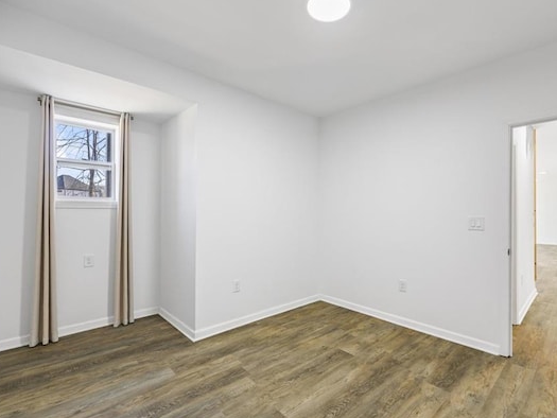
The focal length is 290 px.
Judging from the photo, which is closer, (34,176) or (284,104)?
(34,176)

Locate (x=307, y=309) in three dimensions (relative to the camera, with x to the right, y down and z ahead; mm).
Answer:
(386, 1329, 3837)

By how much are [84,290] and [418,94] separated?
4.18 metres

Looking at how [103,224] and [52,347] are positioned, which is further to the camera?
[103,224]

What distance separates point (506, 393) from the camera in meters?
1.99

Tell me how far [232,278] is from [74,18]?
8.60ft

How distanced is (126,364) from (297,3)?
3.07 meters

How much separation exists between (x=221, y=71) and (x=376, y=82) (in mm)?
1614

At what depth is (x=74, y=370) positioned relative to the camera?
7.85 feet

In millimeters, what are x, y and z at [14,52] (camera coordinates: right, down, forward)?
(-1863, -1106, 2117)

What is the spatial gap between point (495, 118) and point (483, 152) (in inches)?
12.3

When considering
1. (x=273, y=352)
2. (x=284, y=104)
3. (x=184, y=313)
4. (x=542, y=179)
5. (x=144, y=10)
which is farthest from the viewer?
(x=542, y=179)

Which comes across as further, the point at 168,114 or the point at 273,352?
the point at 168,114

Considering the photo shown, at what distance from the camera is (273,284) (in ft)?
12.0

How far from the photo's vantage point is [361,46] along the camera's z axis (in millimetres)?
2390

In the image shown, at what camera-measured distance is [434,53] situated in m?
2.46

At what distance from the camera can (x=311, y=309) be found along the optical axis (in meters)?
3.83

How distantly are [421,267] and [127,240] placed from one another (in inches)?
129

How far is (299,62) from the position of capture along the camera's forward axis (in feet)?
8.81

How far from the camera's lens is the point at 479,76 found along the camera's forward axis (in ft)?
8.72

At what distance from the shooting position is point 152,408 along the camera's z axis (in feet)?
6.34

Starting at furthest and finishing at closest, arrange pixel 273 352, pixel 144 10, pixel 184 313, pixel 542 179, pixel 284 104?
pixel 542 179 → pixel 284 104 → pixel 184 313 → pixel 273 352 → pixel 144 10

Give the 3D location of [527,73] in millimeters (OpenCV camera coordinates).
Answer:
(2125, -1151, 2375)
